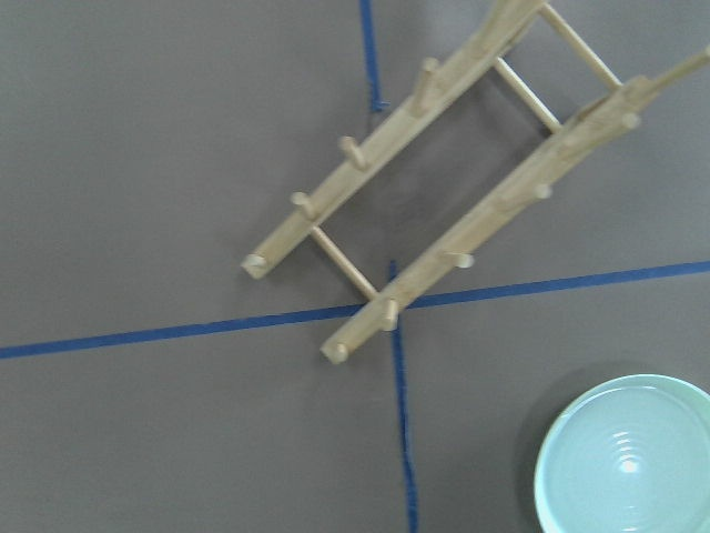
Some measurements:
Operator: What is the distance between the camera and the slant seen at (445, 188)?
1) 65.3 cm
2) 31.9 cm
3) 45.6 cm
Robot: 3)
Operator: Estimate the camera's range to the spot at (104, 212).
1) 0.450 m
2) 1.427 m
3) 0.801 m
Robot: 1)
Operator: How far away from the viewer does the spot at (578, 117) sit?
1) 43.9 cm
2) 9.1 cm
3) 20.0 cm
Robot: 1)
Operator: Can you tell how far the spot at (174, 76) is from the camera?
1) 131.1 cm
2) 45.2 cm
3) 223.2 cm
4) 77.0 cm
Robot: 2)
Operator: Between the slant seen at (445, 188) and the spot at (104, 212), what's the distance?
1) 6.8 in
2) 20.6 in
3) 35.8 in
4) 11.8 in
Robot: 4)
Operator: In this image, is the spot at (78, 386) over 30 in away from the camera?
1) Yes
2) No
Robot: 2)
